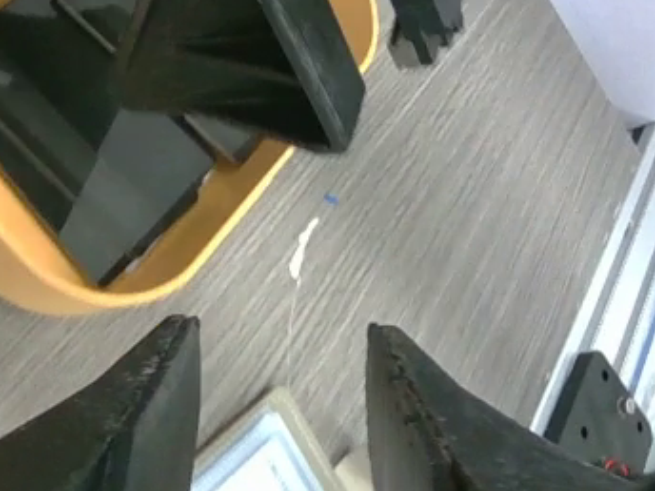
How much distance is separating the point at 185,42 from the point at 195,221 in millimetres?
89

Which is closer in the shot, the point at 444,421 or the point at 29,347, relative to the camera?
the point at 444,421

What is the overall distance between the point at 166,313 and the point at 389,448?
0.573ft

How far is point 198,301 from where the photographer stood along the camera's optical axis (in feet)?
0.95

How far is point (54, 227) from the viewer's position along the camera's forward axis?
24.8 centimetres

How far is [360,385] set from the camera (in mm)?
335

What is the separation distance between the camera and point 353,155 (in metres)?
0.36

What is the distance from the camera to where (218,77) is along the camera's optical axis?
0.667 ft

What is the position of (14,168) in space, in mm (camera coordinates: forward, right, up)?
(242, -94, 23)

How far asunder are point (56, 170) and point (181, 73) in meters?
0.07

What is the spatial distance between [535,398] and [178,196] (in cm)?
22.4

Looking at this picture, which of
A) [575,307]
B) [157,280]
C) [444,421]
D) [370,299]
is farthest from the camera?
[575,307]

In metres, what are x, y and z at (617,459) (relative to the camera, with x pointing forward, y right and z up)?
(0.433, 0.150, -0.111)

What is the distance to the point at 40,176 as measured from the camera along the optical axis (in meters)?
0.25

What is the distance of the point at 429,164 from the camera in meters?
0.40

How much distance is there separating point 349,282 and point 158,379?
0.23m

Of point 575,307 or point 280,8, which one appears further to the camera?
point 575,307

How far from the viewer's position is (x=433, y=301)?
37.7cm

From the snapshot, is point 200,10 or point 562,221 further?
point 562,221

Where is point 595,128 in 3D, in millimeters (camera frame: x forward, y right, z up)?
(517, 166, 73)

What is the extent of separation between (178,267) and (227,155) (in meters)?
0.07

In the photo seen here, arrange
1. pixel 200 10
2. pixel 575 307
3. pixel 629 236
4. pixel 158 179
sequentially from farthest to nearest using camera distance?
pixel 629 236 → pixel 575 307 → pixel 158 179 → pixel 200 10

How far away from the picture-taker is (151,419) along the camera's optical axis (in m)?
0.10
